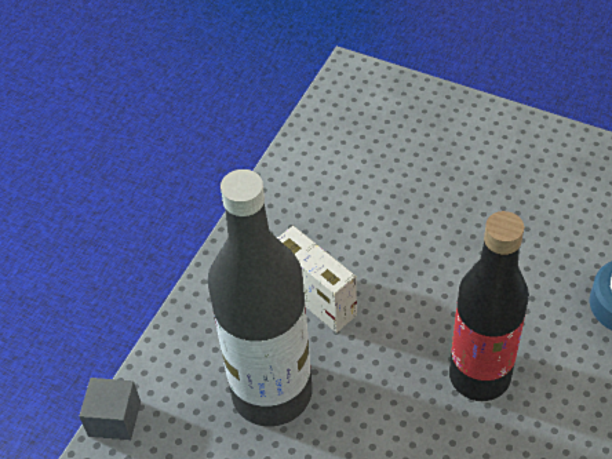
**Question:** In terms of distance from the camera, does the point at (248, 415) exceed the point at (222, 287)?
**Answer:** Yes.

**Question:** How much distance separates the camera from the point at (117, 418), in cm? Just the number.
**Answer:** 95.0

**Question:** how far away is the bottle at (490, 313) from the point at (117, 418)
(in cm) Just the number.
**Answer:** 34.1

**Question:** For the box at (324, 281) and the point at (337, 40), which is farther from the camera?
**Answer:** point at (337, 40)

**Question:** Estimate the camera's range to the bottle at (490, 313). (in cm) Just the number.
**Answer:** 87.0

**Question:** The point at (43, 299) and the point at (337, 40): distance, in cm? Just the number.
**Answer:** 95.1

